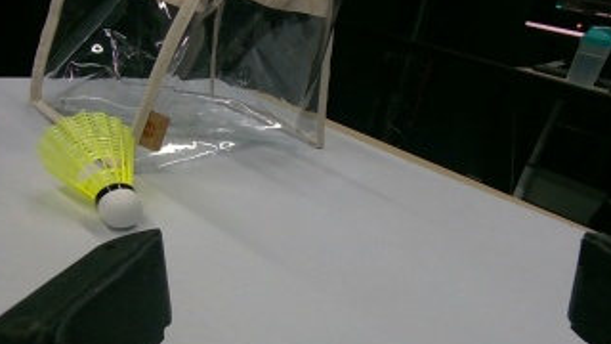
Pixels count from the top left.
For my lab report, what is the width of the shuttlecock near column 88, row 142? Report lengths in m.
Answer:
I'd estimate 0.075 meters.
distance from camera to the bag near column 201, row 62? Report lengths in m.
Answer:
0.405 meters or so.
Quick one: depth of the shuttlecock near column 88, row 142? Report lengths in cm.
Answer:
Depth: 28.4 centimeters.
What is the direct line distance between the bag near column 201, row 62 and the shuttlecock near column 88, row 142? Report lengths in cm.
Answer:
That's roughly 16.3 centimeters.
